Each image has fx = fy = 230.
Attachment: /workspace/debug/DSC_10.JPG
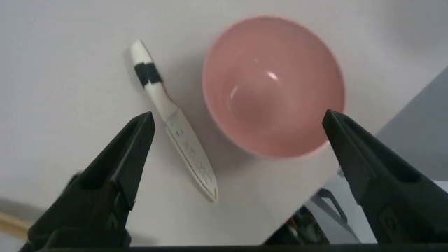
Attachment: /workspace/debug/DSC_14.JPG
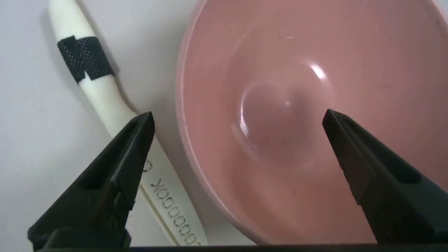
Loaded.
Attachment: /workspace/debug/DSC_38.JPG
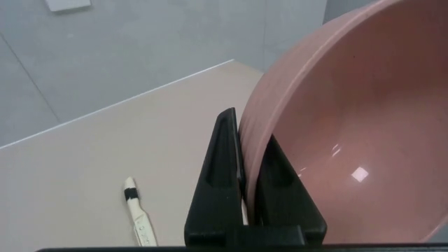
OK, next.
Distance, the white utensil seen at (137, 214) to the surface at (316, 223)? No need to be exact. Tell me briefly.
Approximately 40 centimetres.

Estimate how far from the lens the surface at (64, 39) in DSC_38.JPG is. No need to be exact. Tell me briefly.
Close to 55 centimetres.

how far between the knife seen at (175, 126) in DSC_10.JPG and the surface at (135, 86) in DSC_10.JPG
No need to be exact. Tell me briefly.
Just about 7 centimetres.

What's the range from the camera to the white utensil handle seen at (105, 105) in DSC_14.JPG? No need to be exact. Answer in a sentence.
I'd estimate 15 centimetres.

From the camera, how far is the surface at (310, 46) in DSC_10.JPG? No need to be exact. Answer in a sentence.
It's about 25 centimetres away.

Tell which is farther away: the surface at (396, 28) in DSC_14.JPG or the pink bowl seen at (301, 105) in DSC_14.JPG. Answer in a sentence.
The pink bowl seen at (301, 105) in DSC_14.JPG is the more distant one.

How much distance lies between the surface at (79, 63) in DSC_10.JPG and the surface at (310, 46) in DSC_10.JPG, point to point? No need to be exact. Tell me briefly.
Close to 26 centimetres.

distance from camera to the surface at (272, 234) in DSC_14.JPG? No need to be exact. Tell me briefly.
About 10 centimetres from the camera.

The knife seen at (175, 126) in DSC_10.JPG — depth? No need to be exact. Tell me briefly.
26 centimetres.

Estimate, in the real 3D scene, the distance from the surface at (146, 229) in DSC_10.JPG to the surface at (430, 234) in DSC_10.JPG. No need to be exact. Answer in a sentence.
That's roughly 23 centimetres.

